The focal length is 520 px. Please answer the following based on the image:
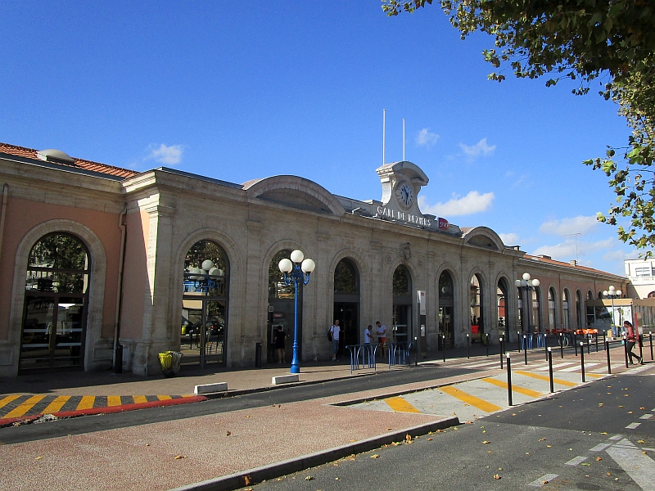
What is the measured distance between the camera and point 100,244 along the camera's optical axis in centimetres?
1828

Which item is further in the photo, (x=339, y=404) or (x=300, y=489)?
(x=339, y=404)

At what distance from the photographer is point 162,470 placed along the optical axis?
20.4 feet

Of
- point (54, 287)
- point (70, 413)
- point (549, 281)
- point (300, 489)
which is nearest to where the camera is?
point (300, 489)

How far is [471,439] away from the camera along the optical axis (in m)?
8.39

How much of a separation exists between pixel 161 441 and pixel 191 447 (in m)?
0.66

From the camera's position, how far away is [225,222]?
20.0 metres

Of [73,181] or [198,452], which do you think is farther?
[73,181]

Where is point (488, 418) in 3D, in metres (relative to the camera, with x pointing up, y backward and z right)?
(-3.38, -10.19, 3.14)

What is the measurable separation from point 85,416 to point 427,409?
6.99 metres

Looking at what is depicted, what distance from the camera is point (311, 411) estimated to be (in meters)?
10.6

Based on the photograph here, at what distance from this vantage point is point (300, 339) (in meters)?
22.6

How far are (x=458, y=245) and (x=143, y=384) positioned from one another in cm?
2235

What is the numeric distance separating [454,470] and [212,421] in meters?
4.73

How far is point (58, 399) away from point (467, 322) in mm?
25504

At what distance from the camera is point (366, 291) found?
25906 millimetres

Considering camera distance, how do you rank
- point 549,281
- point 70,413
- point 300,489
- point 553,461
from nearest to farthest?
1. point 300,489
2. point 553,461
3. point 70,413
4. point 549,281

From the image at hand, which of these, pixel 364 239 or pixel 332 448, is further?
pixel 364 239

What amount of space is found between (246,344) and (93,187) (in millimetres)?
7926

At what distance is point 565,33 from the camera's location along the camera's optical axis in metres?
7.33

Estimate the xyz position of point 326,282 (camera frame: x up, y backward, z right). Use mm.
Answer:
(-1694, -23750, -56)

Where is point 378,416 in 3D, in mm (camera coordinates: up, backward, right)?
(-3243, -9875, 967)

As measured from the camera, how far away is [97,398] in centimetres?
1266
